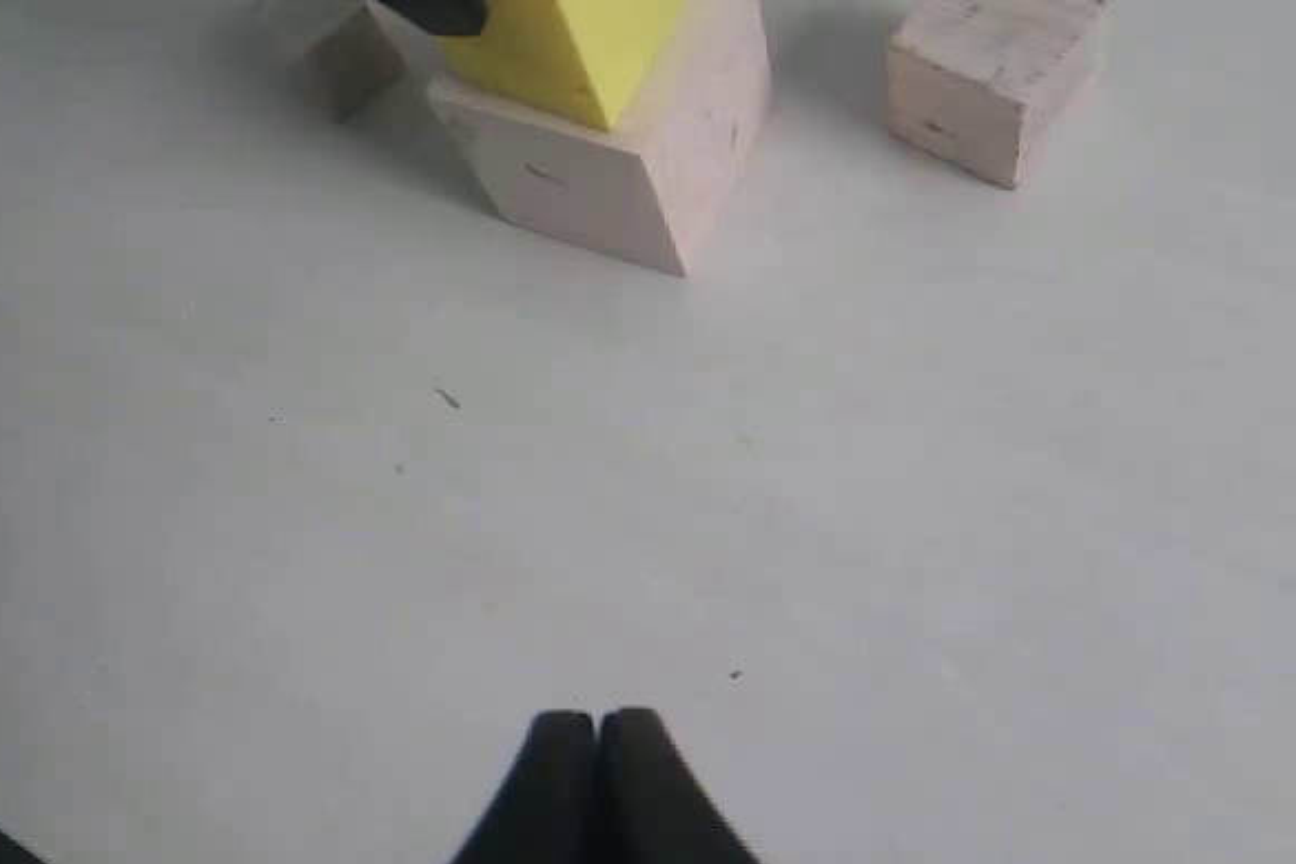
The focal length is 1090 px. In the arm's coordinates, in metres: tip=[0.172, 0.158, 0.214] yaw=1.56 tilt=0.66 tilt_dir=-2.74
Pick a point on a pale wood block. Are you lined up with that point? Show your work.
Pale wood block: pixel (982, 72)
Going straight down, the gripper lands at: (796, 777)
Offset right in the picture ≈ 0.065 m
Offset up in the picture ≈ 0.210 m
Picture right, in the arm's axes = (cos(yaw), sin(yaw)) = (cos(1.56), sin(1.56)) = (0.011, 1.000)
Picture up, in the arm's axes = (-sin(yaw), cos(yaw)) = (-1.000, 0.011)
Move = offset right × picture right + offset up × picture up = 0.065 × (0.011, 1.000) + 0.210 × (-1.000, 0.011) = (-0.209, 0.067) m
Target = tip + move = (0.172, 0.158) + (-0.209, 0.067) = (-0.037, 0.225) m
Distance to move = √((-0.209)² + 0.067²) = 0.219 m
Lined up (within 0.02 m)? 0.219 ≥ 0.02, so no
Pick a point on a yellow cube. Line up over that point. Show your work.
Yellow cube: pixel (570, 56)
Going straight down, the gripper lands at: (796, 777)
Offset right in the picture ≈ -0.048 m
Offset up in the picture ≈ 0.194 m
Picture right, in the arm's axes = (cos(yaw), sin(yaw)) = (cos(1.56), sin(1.56)) = (0.011, 1.000)
Picture up, in the arm's axes = (-sin(yaw), cos(yaw)) = (-1.000, 0.011)
Move = offset right × picture right + offset up × picture up = -0.048 × (0.011, 1.000) + 0.194 × (-1.000, 0.011) = (-0.195, -0.046) m
Target = tip + move = (0.172, 0.158) + (-0.195, -0.046) = (-0.023, 0.112) m
Distance to move = √((-0.195)² + (-0.046)²) = 0.200 m
Already lined up (within 0.02 m)? 0.200 ≥ 0.02, so no
